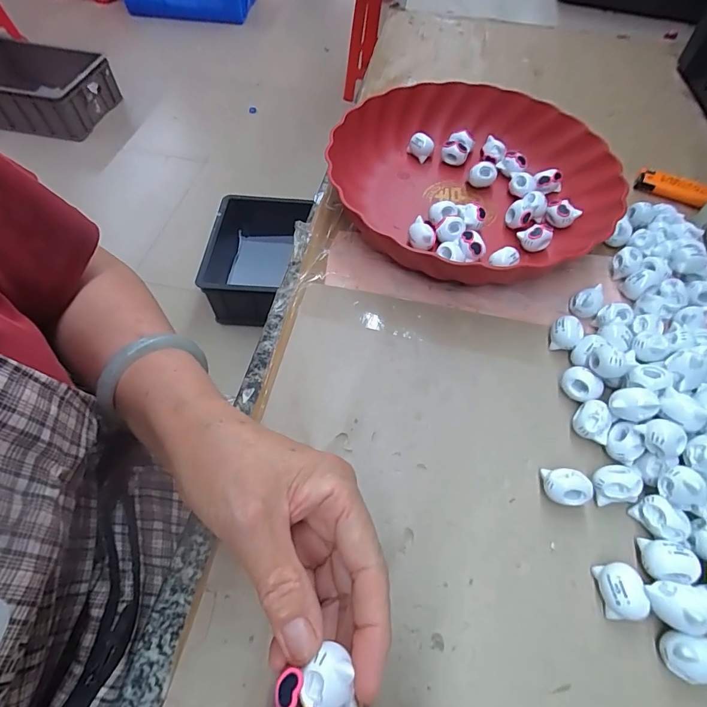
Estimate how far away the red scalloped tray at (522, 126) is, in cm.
36.7
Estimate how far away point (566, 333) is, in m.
0.29
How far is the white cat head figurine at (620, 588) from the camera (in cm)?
21.7
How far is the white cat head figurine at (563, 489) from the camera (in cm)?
24.5
